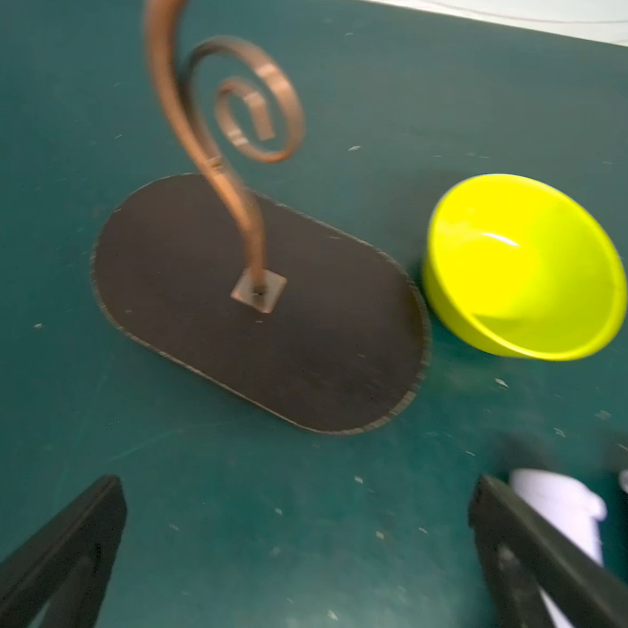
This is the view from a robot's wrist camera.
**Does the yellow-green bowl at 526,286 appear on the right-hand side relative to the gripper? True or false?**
true

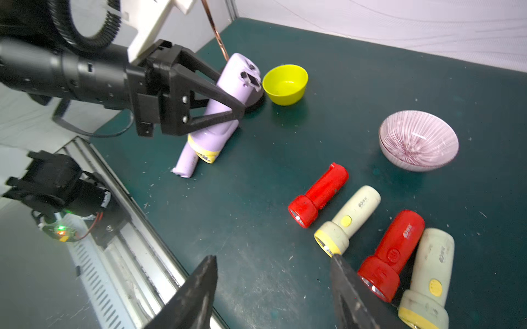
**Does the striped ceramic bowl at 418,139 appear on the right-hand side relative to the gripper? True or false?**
true

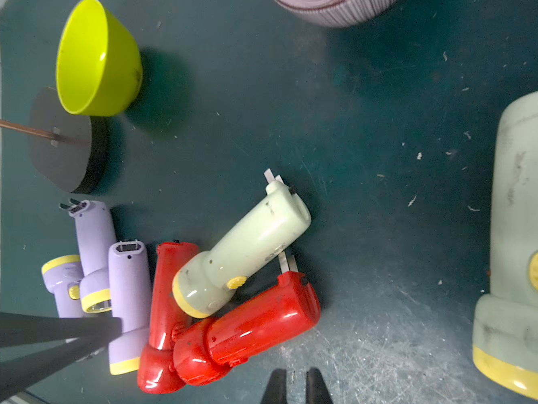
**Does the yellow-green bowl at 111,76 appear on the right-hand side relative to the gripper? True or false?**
false

